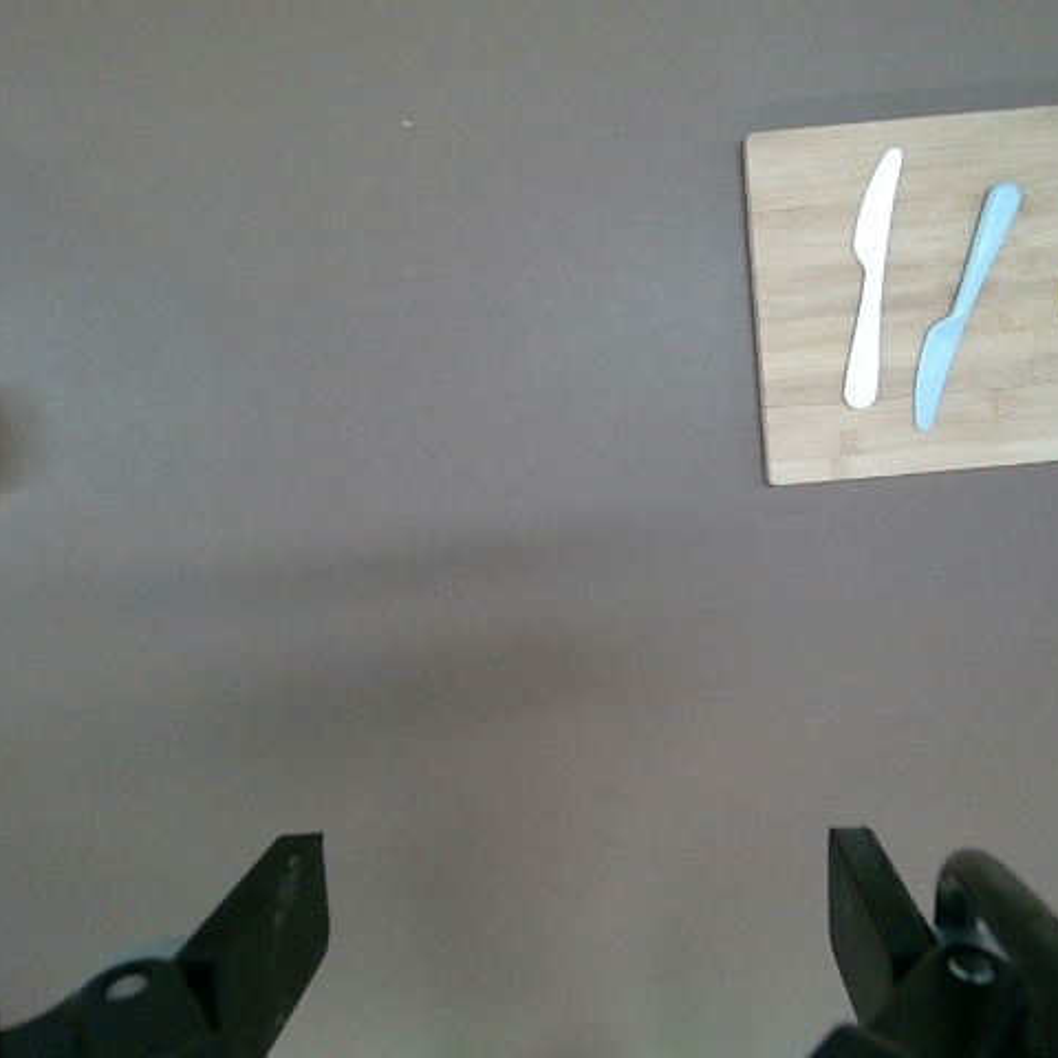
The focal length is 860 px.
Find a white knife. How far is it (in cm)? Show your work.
Position in the image: (876, 214)
Opposite edges: (856, 406), (882, 156)
Size in the image = sqrt((882 - 856)^2 + (406 - 156)^2) = 251 px
True size: about 16.9 cm
Depth = focal length * true size / size in the image = 860 * 16.9 / 251 = 57.9 cm
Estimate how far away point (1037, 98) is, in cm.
58.2
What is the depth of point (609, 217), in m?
0.590
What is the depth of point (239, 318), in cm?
59.7
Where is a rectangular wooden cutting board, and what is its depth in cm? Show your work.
Position in the image: (1041, 391)
Opposite edges: (985, 114), (1015, 463)
Size in the image = sqrt((1015 - 985)^2 + (463 - 114)^2) = 350 px
True size: about 23.8 cm
Depth = focal length * true size / size in the image = 860 * 23.8 / 350 = 58.5 cm
